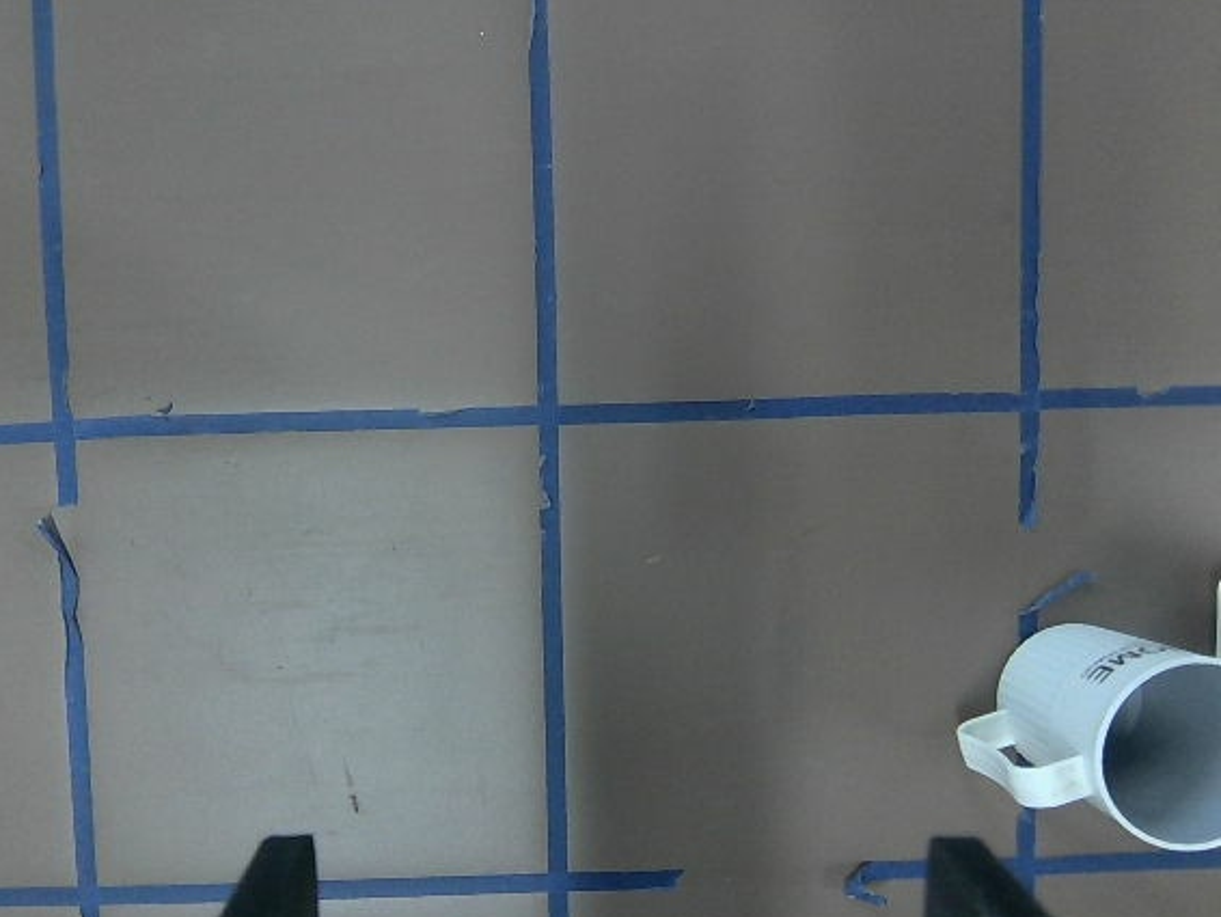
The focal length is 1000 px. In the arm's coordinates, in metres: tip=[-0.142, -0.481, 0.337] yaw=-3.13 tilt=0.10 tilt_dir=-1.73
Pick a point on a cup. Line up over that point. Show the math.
Cup: at (1107, 715)
Where the gripper would land: (555, 606)
Offset right in the image: about 0.226 m
Offset up in the image: about -0.039 m
Image right, in the arm's axes = (cos(yaw), sin(yaw)) = (cos(-3.13), sin(-3.13)) = (-1.000, -0.012)
Image up, in the arm's axes = (-sin(yaw), cos(yaw)) = (0.012, -1.000)
Move = offset right * image right + offset up * image up = 0.226 * (-1.000, -0.012) + (-0.039) * (0.012, -1.000) = (-0.226, 0.036) m
Target = tip + move = (-0.142, -0.481) + (-0.226, 0.036) = (-0.368, -0.445) m
Length of the move = sqrt((-0.226)^2 + 0.036^2) = 0.229 m
Lined up before the move (within 0.02 m)? 0.229 >= 0.02, so no
